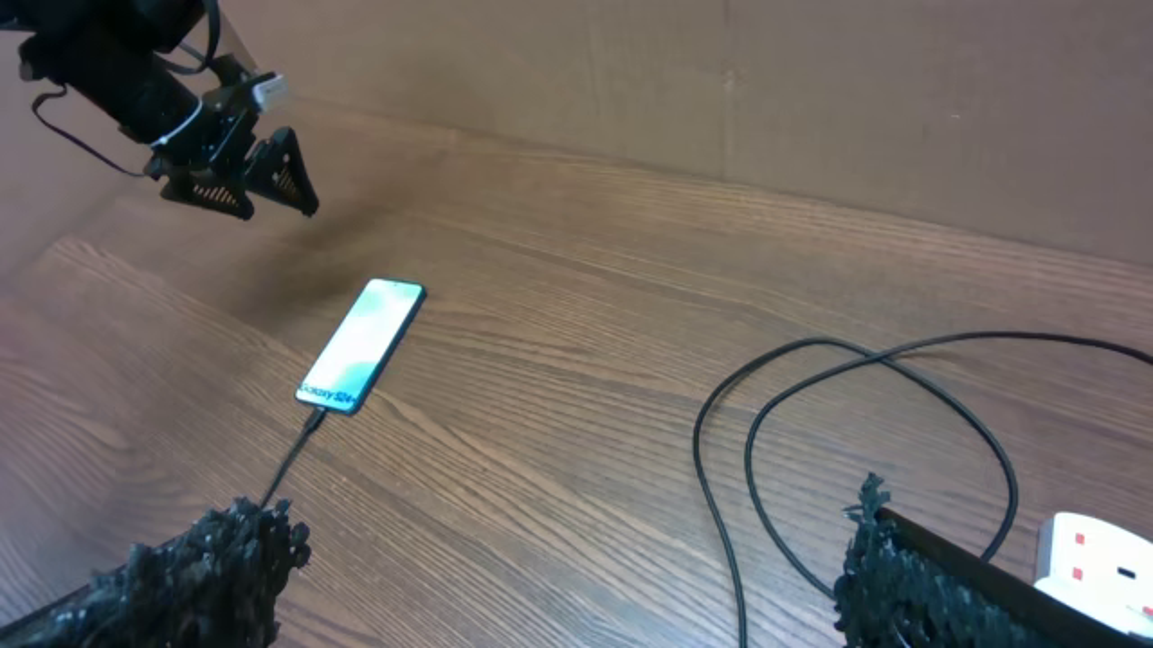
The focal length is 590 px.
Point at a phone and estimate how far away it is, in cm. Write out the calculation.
Position in the image: (343, 377)
Opposite edges: (323, 408), (399, 281)
Apparent size = sqrt((399 - 323)**2 + (408 - 281)**2) = 148 px
Real size ~ 15.5 cm
Depth = focal length * real size / apparent size = 590 * 15.5 / 148 = 61.8 cm
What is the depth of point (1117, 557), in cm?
34.5
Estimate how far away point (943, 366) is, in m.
0.468
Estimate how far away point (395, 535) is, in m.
0.471
